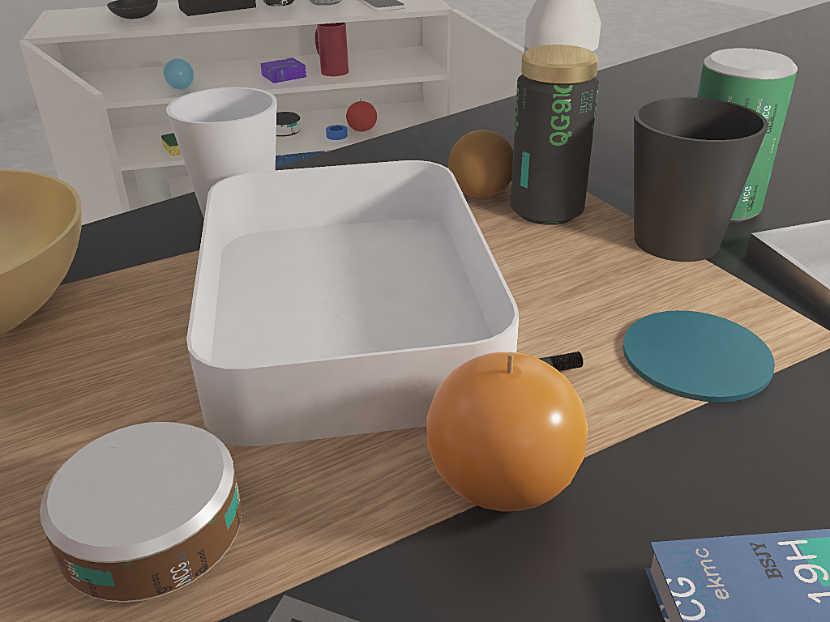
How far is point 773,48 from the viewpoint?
1038 millimetres

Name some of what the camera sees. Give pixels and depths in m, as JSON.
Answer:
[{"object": "jar", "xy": [554, 133], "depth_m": 0.580}, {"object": "can", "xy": [142, 511], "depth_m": 0.339}]

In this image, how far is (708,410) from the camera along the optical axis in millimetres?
441

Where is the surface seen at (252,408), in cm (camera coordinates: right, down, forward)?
(-8.5, 5.1, 40.7)

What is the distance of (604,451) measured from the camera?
0.415m

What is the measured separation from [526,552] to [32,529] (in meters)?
0.236

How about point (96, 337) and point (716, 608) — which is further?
point (96, 337)

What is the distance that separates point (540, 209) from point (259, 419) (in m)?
0.306

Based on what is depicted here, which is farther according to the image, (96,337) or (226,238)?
(226,238)

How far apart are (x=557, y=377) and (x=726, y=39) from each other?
89.8cm

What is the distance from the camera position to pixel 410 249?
0.594 m

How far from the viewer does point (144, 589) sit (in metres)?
0.334

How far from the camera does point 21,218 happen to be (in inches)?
22.60

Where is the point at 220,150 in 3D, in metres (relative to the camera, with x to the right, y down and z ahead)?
(-0.146, -0.121, 0.588)

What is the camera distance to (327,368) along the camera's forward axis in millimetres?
400

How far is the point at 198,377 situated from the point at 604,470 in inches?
8.49

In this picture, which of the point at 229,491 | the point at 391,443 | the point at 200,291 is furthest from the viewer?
the point at 200,291

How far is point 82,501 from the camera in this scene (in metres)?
0.344
